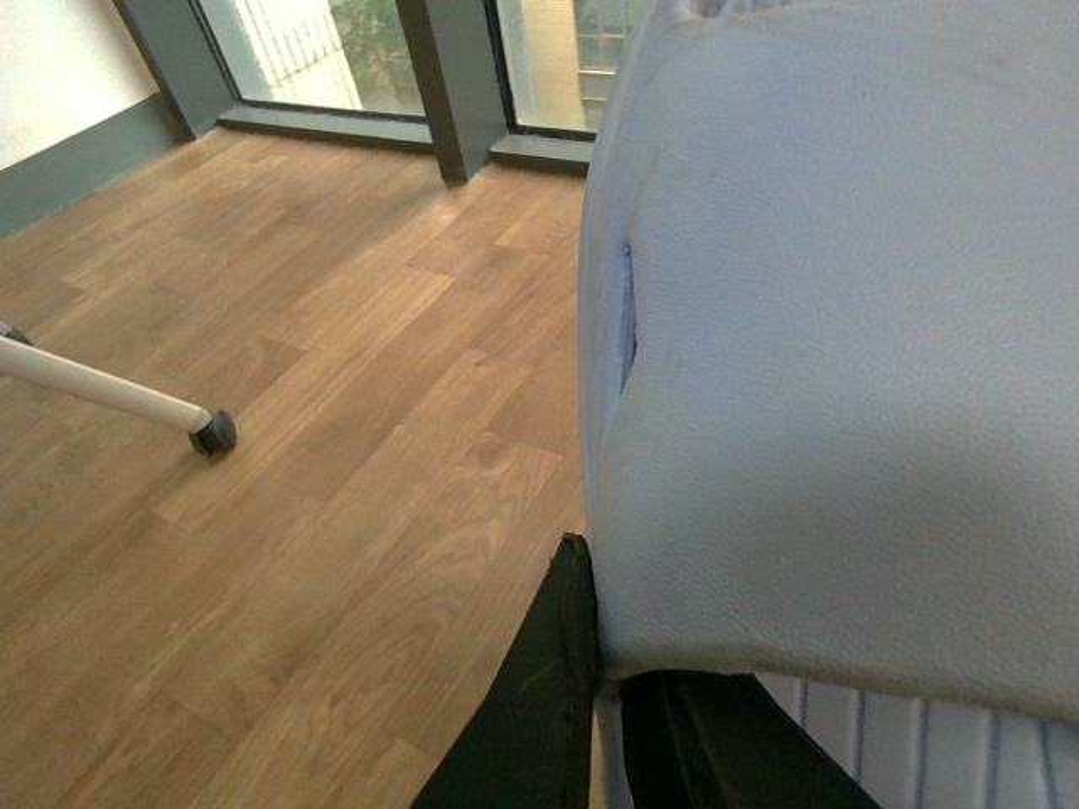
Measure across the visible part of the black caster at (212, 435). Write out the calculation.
Physical size: about 5.6 cm
Opposite edges: (193, 445), (233, 425)
Size in pixels = sqrt((233 - 193)^2 + (445 - 425)^2) = 45 px
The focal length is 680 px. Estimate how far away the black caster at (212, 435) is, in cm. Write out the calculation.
Distance = focal length * physical size / size in pixels = 680 * 5.6 / 45 = 84.6 cm
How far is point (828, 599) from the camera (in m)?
0.065
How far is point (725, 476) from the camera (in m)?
0.068
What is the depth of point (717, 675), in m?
0.067
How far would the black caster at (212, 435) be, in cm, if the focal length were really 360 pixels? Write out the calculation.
Distance = focal length * physical size / size in pixels = 360 * 5.6 / 45 = 44.8 cm
